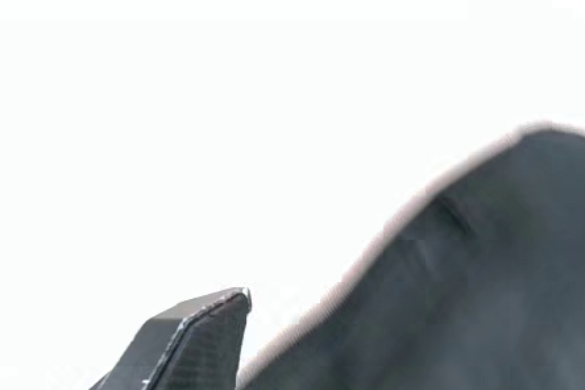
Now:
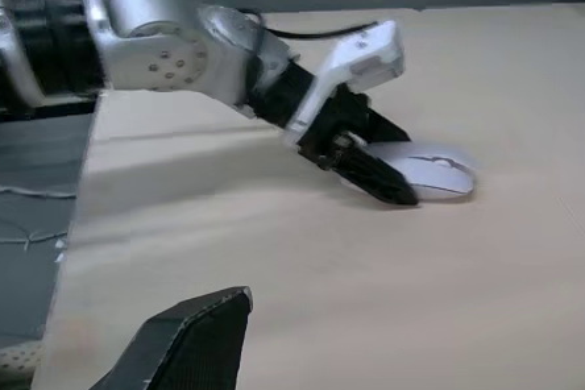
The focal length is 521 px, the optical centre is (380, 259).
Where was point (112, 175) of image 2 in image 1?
out of view
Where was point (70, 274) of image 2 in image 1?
out of view
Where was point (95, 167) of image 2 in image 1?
out of view
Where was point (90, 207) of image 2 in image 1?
out of view
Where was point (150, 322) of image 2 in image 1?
on the gripper
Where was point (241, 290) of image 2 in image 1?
on the gripper
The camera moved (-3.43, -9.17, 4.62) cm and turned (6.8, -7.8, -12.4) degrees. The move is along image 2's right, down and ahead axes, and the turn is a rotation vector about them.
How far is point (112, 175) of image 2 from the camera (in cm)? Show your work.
Match in image 1: out of view, so can't triangulate
Estimated depth ≈ 39.0 cm
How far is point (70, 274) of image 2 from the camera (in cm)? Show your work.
Match in image 1: out of view, so can't triangulate
Estimated depth ≈ 32.3 cm
